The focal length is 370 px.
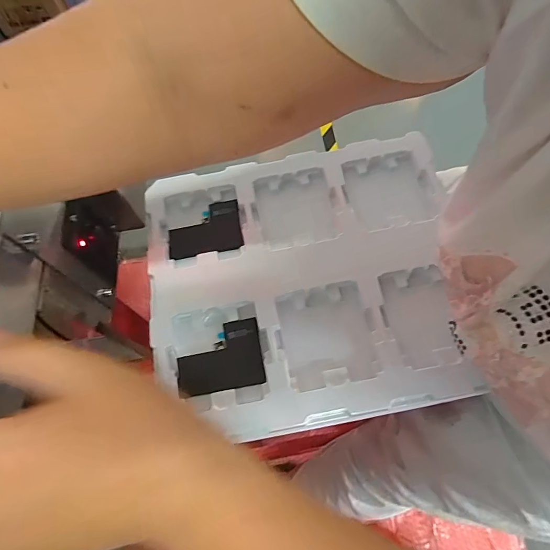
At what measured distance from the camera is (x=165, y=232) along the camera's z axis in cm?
39.6

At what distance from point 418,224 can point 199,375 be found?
25.8cm

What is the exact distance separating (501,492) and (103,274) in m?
0.471

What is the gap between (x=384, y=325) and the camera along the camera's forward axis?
33.3 cm

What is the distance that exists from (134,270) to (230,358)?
716 millimetres

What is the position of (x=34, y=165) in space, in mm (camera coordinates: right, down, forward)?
(-119, -54, 182)

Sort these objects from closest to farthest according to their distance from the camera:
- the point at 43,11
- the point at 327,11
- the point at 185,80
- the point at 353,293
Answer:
the point at 327,11
the point at 185,80
the point at 353,293
the point at 43,11

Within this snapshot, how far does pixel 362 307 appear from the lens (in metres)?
0.343

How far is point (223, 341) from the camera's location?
34.3cm

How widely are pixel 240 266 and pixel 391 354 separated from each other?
16.3 centimetres

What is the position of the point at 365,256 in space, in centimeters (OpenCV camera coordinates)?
(8.9, -1.8, 36.0)

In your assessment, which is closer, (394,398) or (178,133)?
(178,133)

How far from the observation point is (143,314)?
100.3 centimetres

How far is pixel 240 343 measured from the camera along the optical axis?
340mm

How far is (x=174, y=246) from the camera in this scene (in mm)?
385

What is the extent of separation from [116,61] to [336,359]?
26.8 cm

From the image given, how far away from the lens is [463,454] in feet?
1.365

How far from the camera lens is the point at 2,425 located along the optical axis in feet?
0.413

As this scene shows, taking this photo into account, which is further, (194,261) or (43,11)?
(43,11)

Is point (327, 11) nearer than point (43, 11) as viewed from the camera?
Yes

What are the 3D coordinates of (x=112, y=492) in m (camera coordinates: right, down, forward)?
(-0.059, 0.078, 0.132)

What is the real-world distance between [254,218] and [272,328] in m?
0.124

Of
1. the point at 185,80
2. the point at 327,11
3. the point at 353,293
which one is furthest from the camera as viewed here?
the point at 353,293
